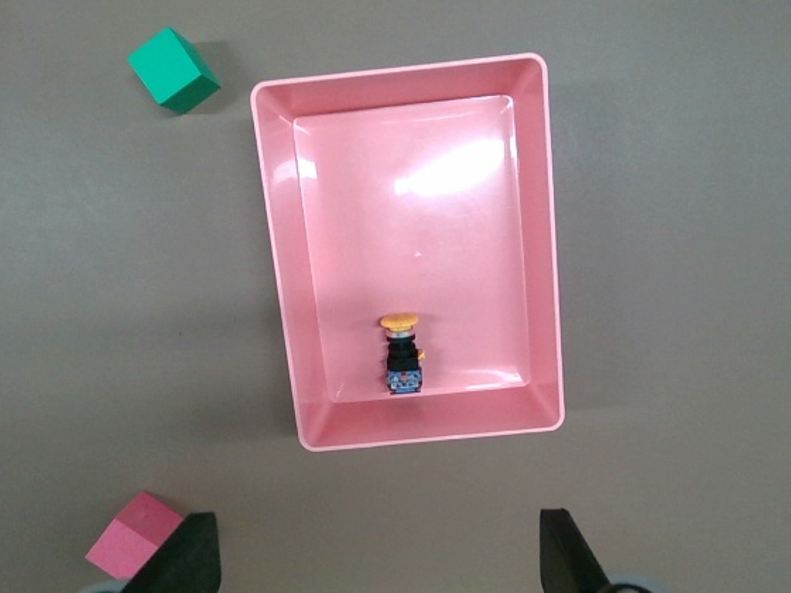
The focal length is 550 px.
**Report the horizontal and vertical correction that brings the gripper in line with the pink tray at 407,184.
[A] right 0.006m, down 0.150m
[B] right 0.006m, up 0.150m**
[B] right 0.006m, up 0.150m

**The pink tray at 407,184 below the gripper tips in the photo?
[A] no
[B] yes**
[A] no

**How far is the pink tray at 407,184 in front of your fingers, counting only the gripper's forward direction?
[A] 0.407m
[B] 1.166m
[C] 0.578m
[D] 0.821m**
[A] 0.407m

